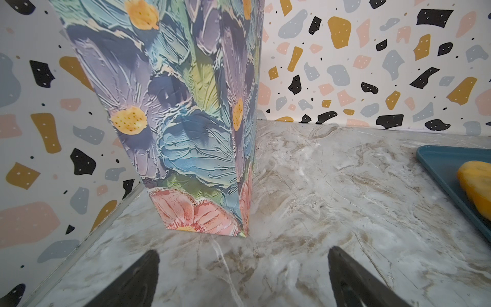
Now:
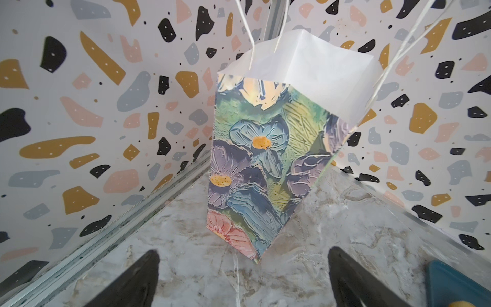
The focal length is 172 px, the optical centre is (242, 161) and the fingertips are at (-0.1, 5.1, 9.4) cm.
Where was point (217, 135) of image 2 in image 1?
[66, 14]
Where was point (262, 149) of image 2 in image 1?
[153, 30]
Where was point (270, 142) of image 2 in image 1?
[155, 11]
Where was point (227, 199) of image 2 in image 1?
[160, 155]
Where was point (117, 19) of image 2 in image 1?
out of view
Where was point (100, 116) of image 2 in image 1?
out of view
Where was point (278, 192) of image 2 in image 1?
[203, 80]
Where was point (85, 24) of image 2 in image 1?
out of view
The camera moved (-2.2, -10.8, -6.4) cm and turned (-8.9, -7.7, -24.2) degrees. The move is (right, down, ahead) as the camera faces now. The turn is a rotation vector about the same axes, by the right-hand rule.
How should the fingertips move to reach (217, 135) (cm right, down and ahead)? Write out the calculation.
In image 1: (66, 14)
Lens distortion: small
Without the rotation = (66, 14) rotated by (8.9, 7.7, 24.2) degrees = (163, -84)
Disparity in y = -84 − 135 = -219 px
Pixels from centre = -84 − 161 = -245 px
Depth = (focal length × move down − pixels from centre × move ahead) ÷ disparity = (172 × (-10.8) − (-245) × (-6.4)) ÷ (-219) = (-1857.6 − 1568) ÷ (-219) = -3425.6 ÷ (-219) = 15.6 cm
Right of the camera = (x − centre x) × depth ÷ focal length = (217 − 242) × 15.6 ÷ 172 = -2.3 cm
Down from the camera = (y − centre y) × depth ÷ focal length = (135 − 161) × 15.6 ÷ 172 = -2.4 cm
Offset = (right, down, depth) − fingertips = (-2.3, -2.4, 15.6) − (-0.1, 5.1, 9.4) = (-2.2, -7.5, 6.2) cm
Between the fingers? no
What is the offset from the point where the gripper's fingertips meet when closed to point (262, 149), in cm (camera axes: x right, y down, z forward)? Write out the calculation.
In image 1: (153, 30)
Lens distortion: small
Without the rotation = (153, 30) rotated by (8.9, 7.7, 24.2) degrees = (241, -36)
Disparity in y = -36 − 149 = -185 px
Pixels from centre = -36 − 161 = -197 px
Depth = (focal length × move down − pixels from centre × move ahead) ÷ disparity = (172 × (-10.8) − (-197) × (-6.4)) ÷ (-185) = (-1857.6 − 1260.8) ÷ (-185) = -3118.4 ÷ (-185) = 16.9 cm
Right of the camera = (x − centre x) × depth ÷ focal length = (262 − 242) × 16.9 ÷ 172 = 2.0 cm
Down from the camera = (y − centre y) × depth ÷ focal length = (149 − 161) × 16.9 ÷ 172 = -1.2 cm
Offset = (right, down, depth) − fingertips = (2.0, -1.2, 16.9) − (-0.1, 5.1, 9.4) = (2.1, -6.3, 7.5) cm
Between the fingers? no
